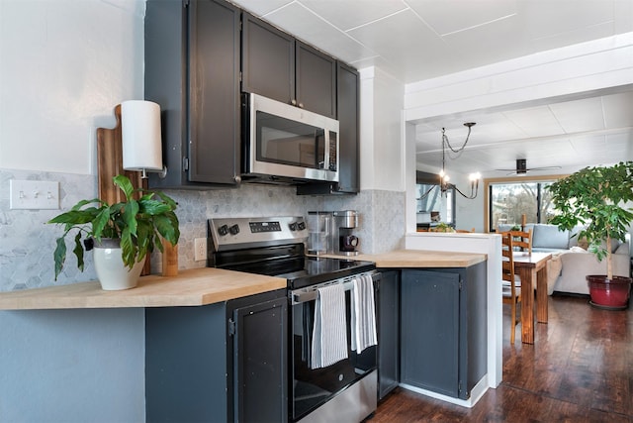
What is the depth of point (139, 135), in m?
1.66
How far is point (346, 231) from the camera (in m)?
2.69
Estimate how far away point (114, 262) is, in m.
1.44
